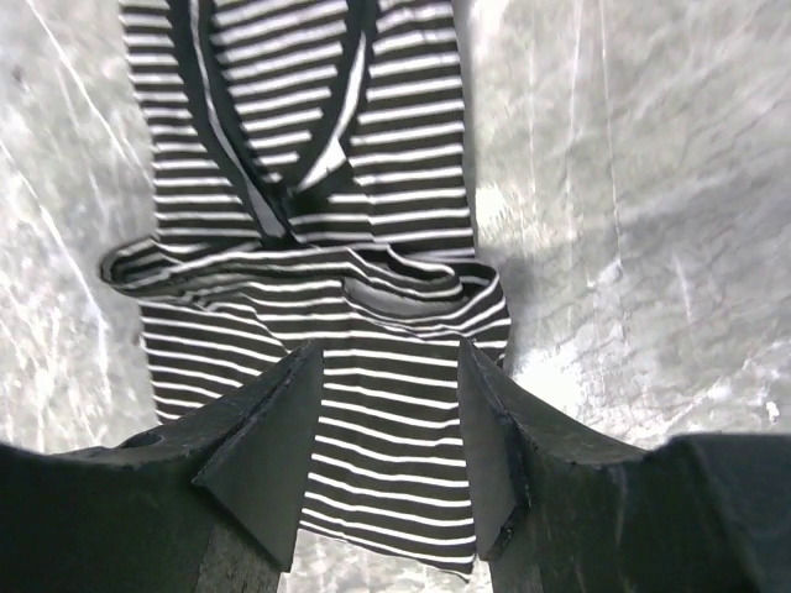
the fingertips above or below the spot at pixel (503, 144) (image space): below
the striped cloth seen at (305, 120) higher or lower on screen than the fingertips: higher
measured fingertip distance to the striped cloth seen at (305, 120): 15.4cm
